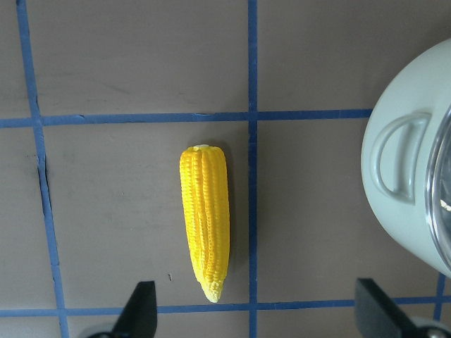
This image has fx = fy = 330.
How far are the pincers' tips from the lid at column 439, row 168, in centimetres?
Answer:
17.8 cm
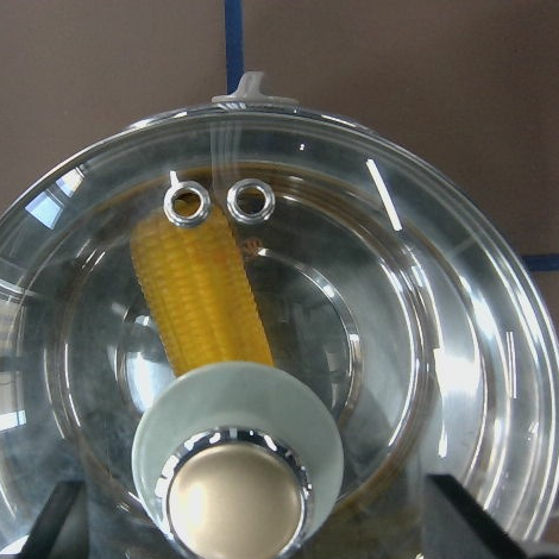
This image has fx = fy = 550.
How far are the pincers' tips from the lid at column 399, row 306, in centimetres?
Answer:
15.2 cm
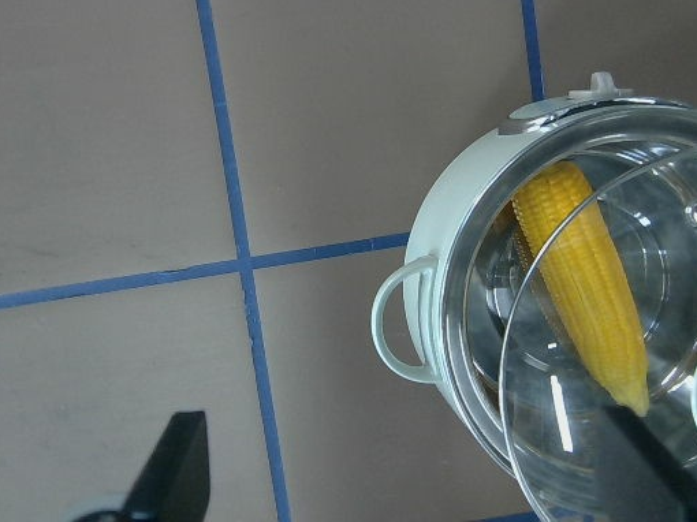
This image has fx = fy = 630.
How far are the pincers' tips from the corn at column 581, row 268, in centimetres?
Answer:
27.3 cm
